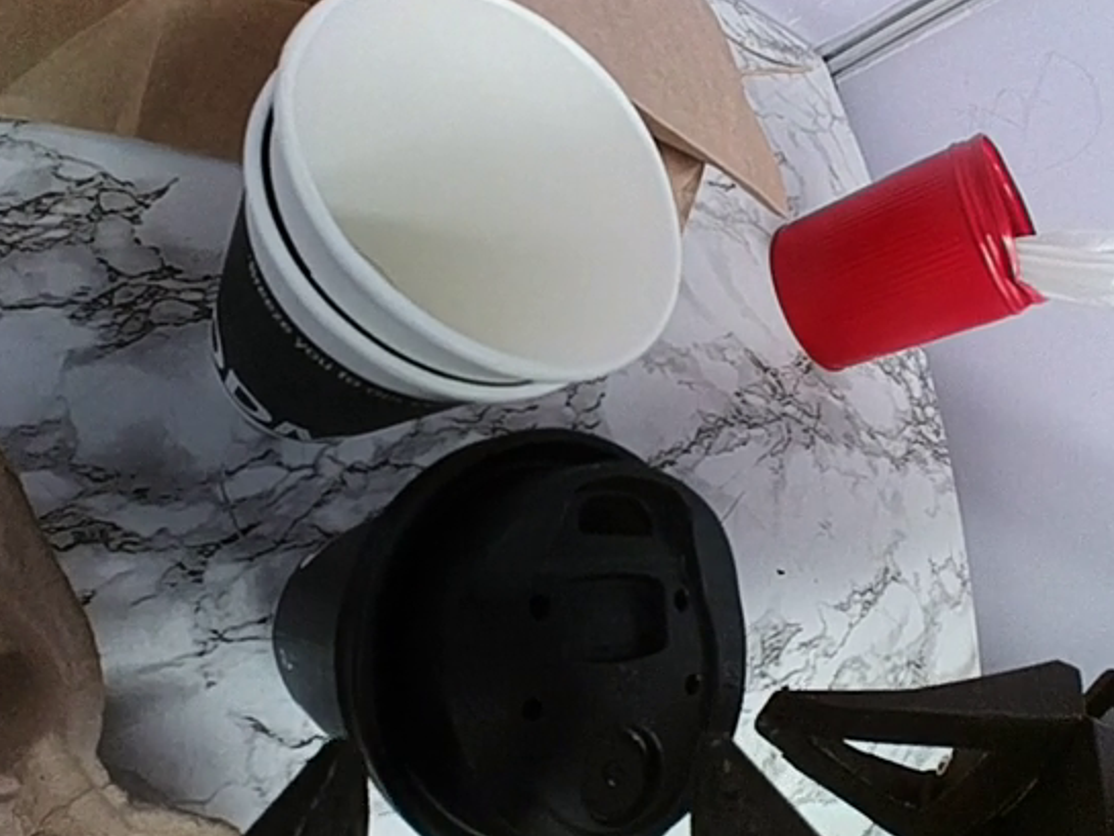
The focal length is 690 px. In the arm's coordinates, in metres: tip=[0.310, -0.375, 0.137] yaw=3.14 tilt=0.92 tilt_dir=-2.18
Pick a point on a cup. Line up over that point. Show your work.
Cup: at (520, 640)
Spot straight below the gripper: (500, 761)
Gap right in the picture ≈ 0.003 m
Gap up in the picture ≈ 0.020 m
Picture right, in the arm's axes = (cos(yaw), sin(yaw)) = (cos(3.14), sin(3.14)) = (-1.000, 0.002)
Picture up, in the arm's axes = (-sin(yaw), cos(yaw)) = (-0.002, -1.000)
Move = gap right × picture right + gap up × picture up = 0.003 × (-1.000, 0.002) + 0.020 × (-0.002, -1.000) = (-0.003, -0.020) m
New position = tip + move = (0.310, -0.375) + (-0.003, -0.020) = (0.307, -0.395) m
Distance to move = √((-0.003)² + (-0.020)²) = 0.02022 m
Lined up before the move (within 0.02 m)? 0.02022 ≥ 0.02, so no
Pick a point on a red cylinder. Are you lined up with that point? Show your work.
Red cylinder: at (906, 264)
Spot straight below the gripper: (500, 761)
Gap right in the picture ≈ 0.294 m
Gap up in the picture ≈ 0.196 m
Picture right, in the arm's axes = (cos(yaw), sin(yaw)) = (cos(3.14), sin(3.14)) = (-1.000, 0.002)
Picture up, in the arm's axes = (-sin(yaw), cos(yaw)) = (-0.002, -1.000)
Move = gap right × picture right + gap up × picture up = 0.294 × (-1.000, 0.002) + 0.196 × (-0.002, -1.000) = (-0.294, -0.195) m
New position = tip + move = (0.310, -0.375) + (-0.294, -0.195) = (0.016, -0.570) m
Distance to move = √((-0.294)² + (-0.195)²) = 0.353 m
Lined up (within 0.02 m)? 0.353 ≥ 0.02, so no
